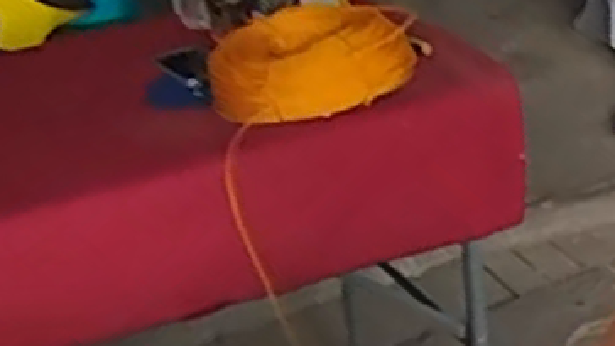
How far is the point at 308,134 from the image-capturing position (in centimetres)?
130.7

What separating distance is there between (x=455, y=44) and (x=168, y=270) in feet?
1.627

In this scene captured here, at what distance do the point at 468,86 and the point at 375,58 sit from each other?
17.7 centimetres

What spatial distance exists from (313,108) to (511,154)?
272mm

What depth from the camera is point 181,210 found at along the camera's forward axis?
3.935ft

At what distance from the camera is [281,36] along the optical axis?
139.3 cm

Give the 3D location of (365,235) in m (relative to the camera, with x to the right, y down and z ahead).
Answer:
(0.068, 0.073, 1.310)

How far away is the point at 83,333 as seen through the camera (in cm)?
123.2

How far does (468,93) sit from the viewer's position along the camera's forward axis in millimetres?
1413

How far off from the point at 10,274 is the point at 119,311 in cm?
13.5

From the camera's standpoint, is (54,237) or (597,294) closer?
(54,237)

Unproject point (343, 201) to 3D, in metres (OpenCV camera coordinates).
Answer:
(0.042, 0.033, 1.291)

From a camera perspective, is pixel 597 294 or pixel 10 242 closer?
pixel 10 242

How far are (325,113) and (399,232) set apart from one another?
16.7 centimetres

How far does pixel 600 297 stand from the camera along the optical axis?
2384mm

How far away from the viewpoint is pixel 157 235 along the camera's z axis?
1.205 metres

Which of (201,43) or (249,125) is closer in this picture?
(249,125)

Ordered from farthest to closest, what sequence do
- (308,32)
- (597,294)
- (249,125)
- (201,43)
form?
(597,294)
(201,43)
(308,32)
(249,125)

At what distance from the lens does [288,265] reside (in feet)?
4.150

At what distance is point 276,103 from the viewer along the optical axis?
1266mm

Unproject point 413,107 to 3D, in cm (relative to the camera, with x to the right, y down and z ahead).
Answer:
(13.0, -8.2, 137.8)

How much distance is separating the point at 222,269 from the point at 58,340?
0.614 ft

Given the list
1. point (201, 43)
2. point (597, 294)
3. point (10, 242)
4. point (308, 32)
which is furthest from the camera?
point (597, 294)
